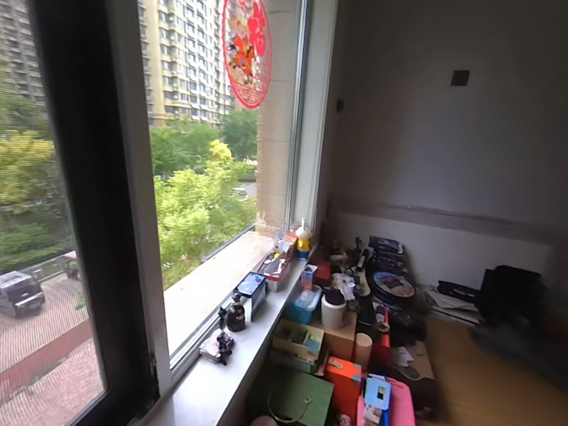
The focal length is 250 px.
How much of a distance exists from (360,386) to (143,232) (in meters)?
0.972

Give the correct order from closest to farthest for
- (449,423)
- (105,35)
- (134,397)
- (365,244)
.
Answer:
1. (105,35)
2. (134,397)
3. (449,423)
4. (365,244)

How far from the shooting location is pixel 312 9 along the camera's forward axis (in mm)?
1201

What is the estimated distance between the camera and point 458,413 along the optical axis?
104.2 cm

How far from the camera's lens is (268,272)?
1.065m

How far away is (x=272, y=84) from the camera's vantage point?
1365 mm

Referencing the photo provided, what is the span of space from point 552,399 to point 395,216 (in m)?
1.293

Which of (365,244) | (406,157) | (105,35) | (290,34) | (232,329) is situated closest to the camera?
(105,35)

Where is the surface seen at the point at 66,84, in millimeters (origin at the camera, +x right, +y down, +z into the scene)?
(-327, -193, 380)

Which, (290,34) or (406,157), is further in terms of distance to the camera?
(406,157)

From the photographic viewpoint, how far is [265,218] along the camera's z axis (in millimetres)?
1573

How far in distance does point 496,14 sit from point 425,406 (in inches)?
57.86

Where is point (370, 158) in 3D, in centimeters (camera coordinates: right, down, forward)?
(64.0, -40.5, 187.3)

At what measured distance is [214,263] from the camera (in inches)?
47.82

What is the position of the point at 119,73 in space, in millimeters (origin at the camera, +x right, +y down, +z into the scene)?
(-267, -226, 411)

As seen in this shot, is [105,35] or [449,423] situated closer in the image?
[105,35]

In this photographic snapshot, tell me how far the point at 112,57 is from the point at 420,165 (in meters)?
1.634

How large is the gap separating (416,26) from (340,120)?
0.704 meters

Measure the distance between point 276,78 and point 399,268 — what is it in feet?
4.699

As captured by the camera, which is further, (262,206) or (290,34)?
(262,206)

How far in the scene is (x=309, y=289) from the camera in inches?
45.98

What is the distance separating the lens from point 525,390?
4.661 feet

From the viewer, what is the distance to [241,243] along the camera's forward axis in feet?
4.569
